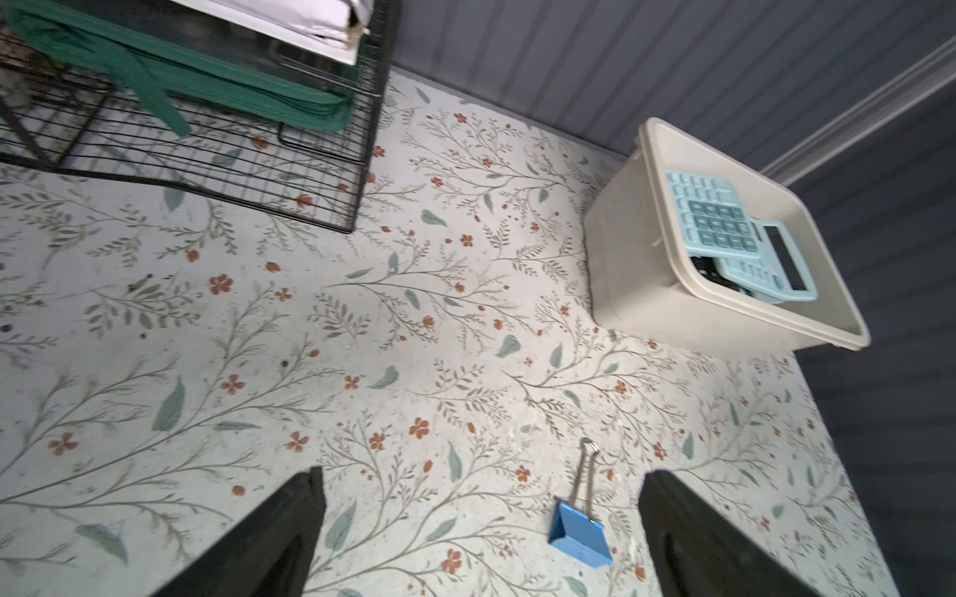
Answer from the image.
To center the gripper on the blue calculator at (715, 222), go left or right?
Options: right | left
right
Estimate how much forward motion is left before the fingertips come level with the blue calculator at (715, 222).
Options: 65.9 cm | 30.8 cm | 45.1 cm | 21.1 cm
30.8 cm
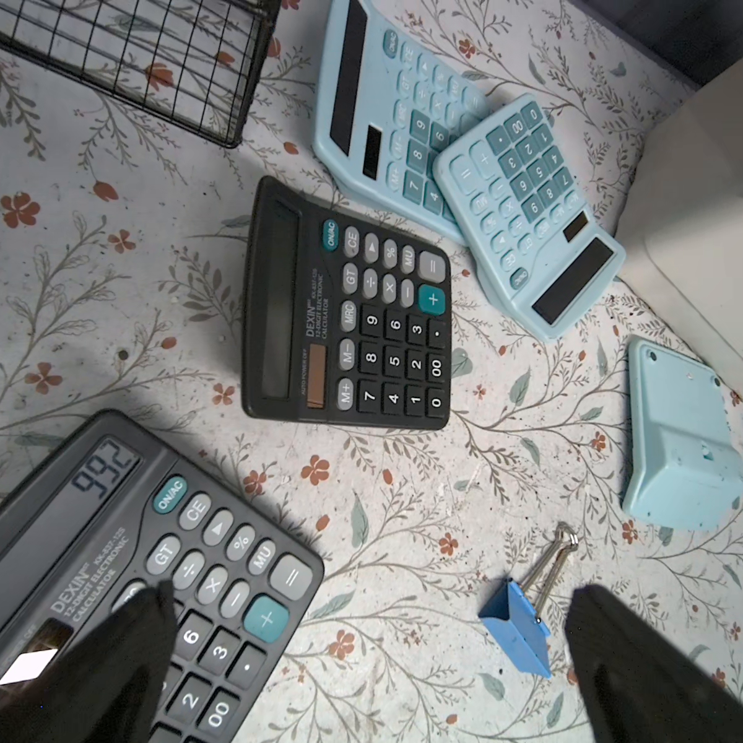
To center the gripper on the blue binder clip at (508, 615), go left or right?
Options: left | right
right
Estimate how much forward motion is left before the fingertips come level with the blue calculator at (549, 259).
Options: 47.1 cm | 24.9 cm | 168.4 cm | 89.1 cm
24.9 cm
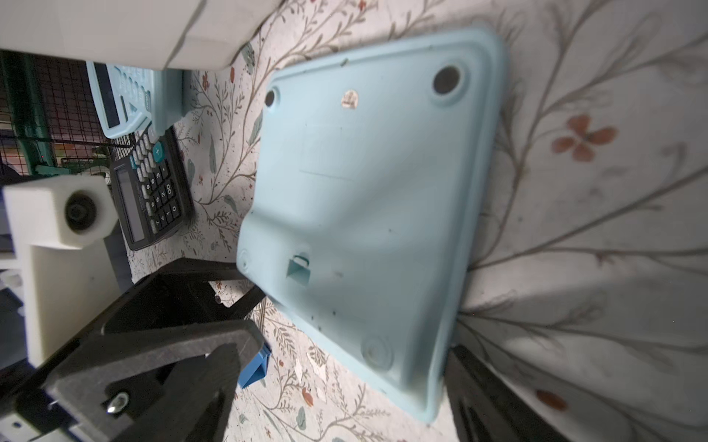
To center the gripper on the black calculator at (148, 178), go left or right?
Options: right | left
left
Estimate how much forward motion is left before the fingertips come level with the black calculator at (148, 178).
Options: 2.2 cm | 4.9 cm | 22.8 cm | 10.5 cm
22.8 cm
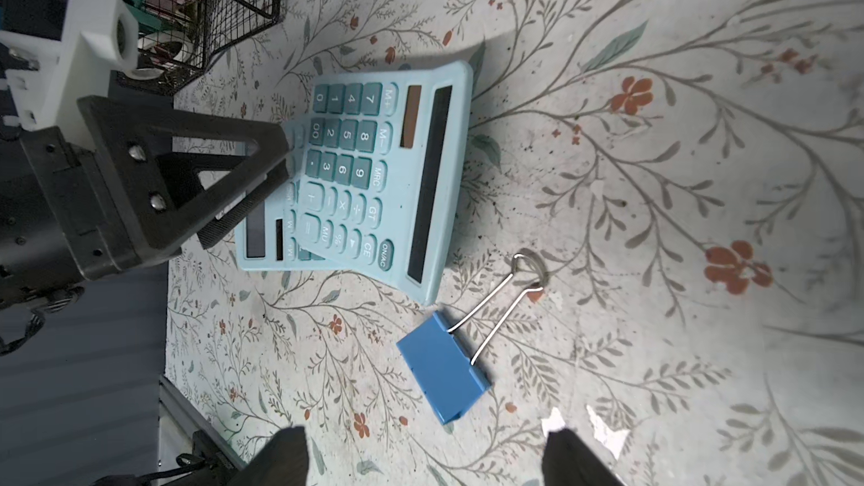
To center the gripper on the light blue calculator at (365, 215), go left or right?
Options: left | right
left
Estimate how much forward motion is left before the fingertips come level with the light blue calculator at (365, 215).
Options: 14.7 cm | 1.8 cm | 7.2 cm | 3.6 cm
14.7 cm
